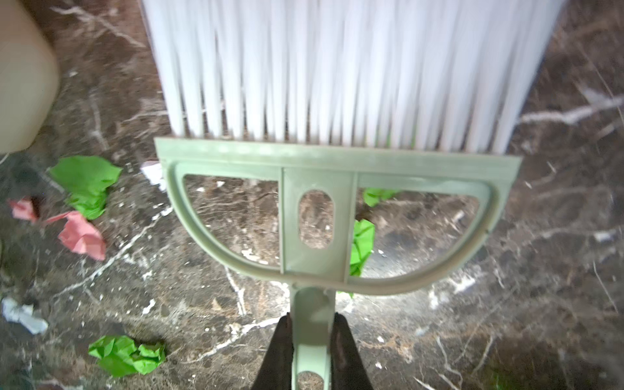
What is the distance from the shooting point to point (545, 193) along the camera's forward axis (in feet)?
0.549

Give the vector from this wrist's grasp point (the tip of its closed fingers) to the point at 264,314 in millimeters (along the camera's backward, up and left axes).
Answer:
(-155, -69, 50)

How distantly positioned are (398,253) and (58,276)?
1.679 feet

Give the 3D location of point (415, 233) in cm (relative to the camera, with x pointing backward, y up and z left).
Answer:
(-19.6, -2.6, -9.5)

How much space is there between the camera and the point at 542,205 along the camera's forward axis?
0.552 ft

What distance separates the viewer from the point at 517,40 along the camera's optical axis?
56 mm

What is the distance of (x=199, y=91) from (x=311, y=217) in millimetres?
164

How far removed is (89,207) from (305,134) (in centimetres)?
36.7

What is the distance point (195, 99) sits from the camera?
0.226 feet

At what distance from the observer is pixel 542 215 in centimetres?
16.9

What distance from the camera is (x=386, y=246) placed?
0.204 m

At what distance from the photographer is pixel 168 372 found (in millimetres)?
304

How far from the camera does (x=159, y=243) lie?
0.283 metres

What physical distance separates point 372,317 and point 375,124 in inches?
7.90

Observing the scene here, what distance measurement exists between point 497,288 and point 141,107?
413mm

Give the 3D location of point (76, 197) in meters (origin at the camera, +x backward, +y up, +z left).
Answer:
(-0.280, 0.007, 0.299)

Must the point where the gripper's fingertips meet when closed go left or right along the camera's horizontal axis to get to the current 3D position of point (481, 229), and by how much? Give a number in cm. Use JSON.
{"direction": "right", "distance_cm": 5.5}

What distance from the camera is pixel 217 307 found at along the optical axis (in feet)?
0.878

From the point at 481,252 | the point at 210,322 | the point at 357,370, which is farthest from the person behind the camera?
the point at 210,322

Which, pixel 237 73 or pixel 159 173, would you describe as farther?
pixel 159 173

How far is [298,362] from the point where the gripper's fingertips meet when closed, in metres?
0.027

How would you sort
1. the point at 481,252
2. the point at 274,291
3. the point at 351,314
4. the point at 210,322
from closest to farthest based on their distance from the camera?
the point at 481,252
the point at 351,314
the point at 274,291
the point at 210,322

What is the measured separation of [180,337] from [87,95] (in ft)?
1.069

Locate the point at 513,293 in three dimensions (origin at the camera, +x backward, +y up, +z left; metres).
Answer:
(-0.180, -0.070, -0.168)

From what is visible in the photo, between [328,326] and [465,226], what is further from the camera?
[465,226]

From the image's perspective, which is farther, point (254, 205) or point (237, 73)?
point (254, 205)

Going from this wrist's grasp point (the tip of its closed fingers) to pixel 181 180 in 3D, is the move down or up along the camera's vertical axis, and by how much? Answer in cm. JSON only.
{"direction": "up", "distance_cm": 5.8}
